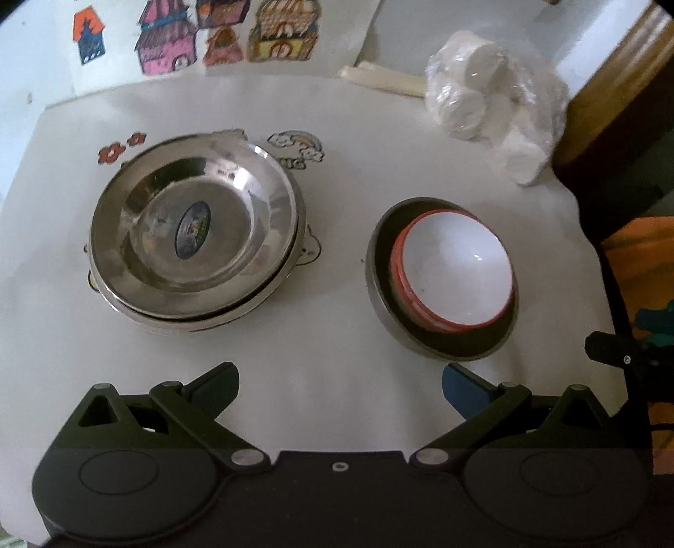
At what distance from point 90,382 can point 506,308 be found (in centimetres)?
30.6

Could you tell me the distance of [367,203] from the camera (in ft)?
0.943

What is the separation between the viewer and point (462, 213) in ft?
0.739

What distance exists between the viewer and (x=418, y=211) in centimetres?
22.9

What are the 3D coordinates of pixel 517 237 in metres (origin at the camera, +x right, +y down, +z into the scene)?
(0.209, -0.062, 0.330)

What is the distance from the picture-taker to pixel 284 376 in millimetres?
210

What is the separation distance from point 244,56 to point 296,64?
0.069m

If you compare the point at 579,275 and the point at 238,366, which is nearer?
the point at 238,366

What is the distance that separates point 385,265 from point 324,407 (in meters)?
0.106

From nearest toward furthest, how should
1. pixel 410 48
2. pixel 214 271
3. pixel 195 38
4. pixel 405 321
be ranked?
pixel 405 321, pixel 214 271, pixel 195 38, pixel 410 48

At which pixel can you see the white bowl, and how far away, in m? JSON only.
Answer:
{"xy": [453, 274], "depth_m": 0.223}

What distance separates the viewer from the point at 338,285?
0.812 ft

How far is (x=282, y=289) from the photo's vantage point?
0.768ft

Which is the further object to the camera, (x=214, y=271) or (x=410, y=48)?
(x=410, y=48)

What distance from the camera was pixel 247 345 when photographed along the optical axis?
211 millimetres

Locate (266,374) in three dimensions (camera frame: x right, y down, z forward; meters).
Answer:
(-0.052, 0.058, 0.207)

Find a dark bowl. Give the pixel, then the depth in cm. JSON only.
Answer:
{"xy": [438, 342], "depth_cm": 19.4}

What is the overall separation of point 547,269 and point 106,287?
440mm

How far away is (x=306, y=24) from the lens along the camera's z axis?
27.7 centimetres
